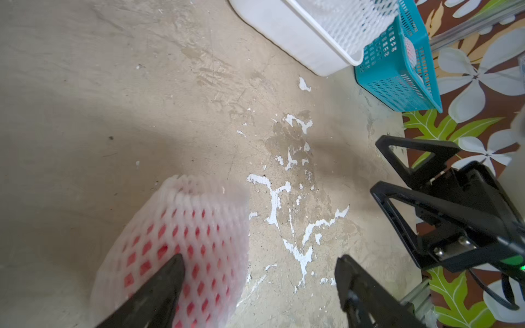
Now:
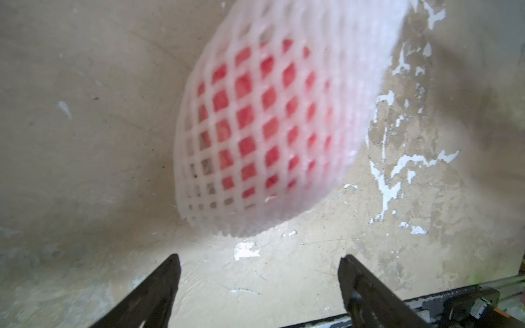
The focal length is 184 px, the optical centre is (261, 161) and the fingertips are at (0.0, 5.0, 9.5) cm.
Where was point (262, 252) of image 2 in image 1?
out of view
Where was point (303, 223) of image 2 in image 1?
[233, 319]
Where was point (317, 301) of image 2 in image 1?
out of view
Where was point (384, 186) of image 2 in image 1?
[299, 255]
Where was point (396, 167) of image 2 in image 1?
[305, 236]
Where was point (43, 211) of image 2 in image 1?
out of view
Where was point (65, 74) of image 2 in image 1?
out of view
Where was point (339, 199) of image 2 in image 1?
[263, 281]
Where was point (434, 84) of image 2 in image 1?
[317, 167]
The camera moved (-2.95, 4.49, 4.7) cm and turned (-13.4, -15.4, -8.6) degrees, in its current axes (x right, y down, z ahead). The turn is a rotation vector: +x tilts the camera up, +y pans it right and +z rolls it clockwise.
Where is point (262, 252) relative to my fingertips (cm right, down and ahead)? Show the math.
Same point in image 1: out of view, so can't triangulate
Depth by eye: about 14.9 cm
Right of the camera: about 0.1 cm
Down from the camera: about 6.9 cm
From the fingertips = (right, down, depth) - fingertips = (0.1, 6.9, 14.9) - (0.0, 5.0, 9.5) = (0.1, 1.9, 5.4) cm
Between the fingers? no
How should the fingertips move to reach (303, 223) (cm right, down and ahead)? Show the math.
Same point in image 1: (233, 319)
Lens distortion: small
Without the rotation = (233, 319) rotated by (13.4, 15.4, 8.6) degrees = (266, 253)
Disparity in x = 266 - 303 = -37 px
Pixels from centre = 266 - 261 = 5 px
Depth = (focal length * move right - pixels from centre * move ahead) / disparity = (184 * (-2.95) - 5 * 4.7) / (-37) = (-542.8 - 23.5) / (-37) = -566.3 / (-37) = 15.3 cm
Right of the camera: about 3.5 cm
Down from the camera: about 4.8 cm
From the fingertips = (right, down, depth) - fingertips = (3.5, 4.8, 15.3) - (0.0, 5.0, 9.5) = (3.5, -0.2, 5.8) cm
Between the fingers? no
